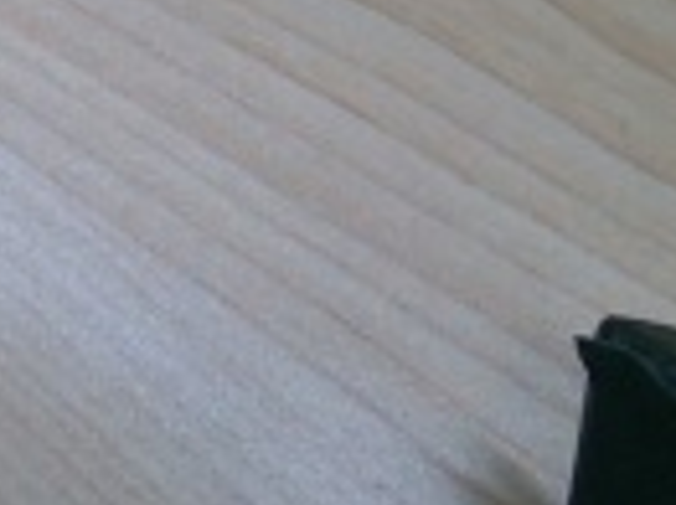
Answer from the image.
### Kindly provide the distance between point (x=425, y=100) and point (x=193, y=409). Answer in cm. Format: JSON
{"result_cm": 4.8}

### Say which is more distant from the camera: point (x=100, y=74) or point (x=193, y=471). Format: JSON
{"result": "point (x=100, y=74)"}

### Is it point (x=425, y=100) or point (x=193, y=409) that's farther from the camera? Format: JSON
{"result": "point (x=425, y=100)"}

